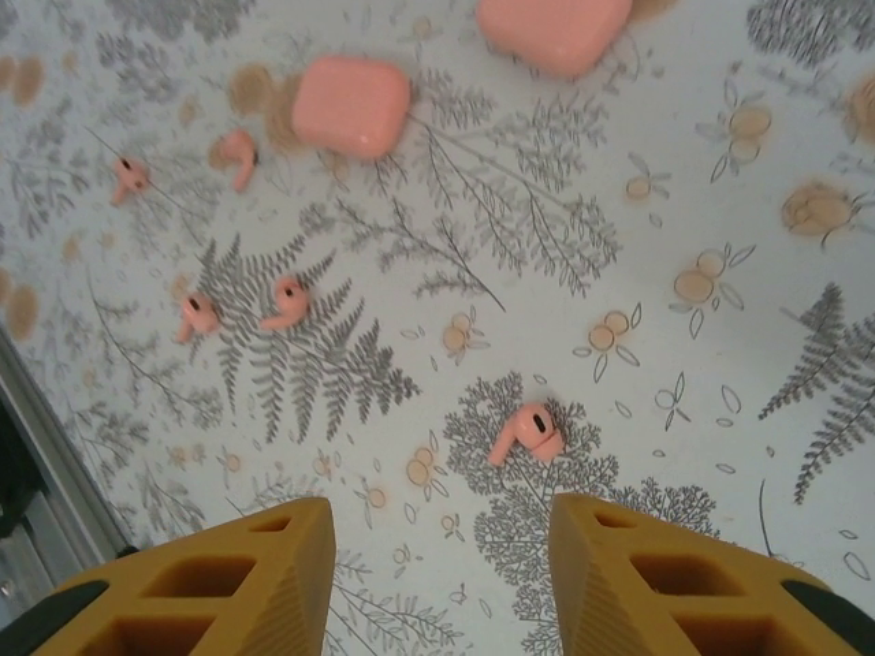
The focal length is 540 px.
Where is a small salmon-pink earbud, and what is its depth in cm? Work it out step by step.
Pixel: (198, 313)
Edge pixels: (186, 297), (199, 333)
Size in pixels = sqrt((199 - 186)^2 + (333 - 297)^2) = 38 px
Physical size: about 2.0 cm
Distance from the camera = focal length * physical size / size in pixels = 540 * 2.0 / 38 = 28.4 cm
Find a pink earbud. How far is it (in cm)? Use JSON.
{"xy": [293, 299], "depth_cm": 25.8}
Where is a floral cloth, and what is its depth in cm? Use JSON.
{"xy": [630, 246], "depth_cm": 20.3}
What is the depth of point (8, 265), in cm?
39.8
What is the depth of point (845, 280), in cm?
17.3
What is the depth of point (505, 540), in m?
0.214
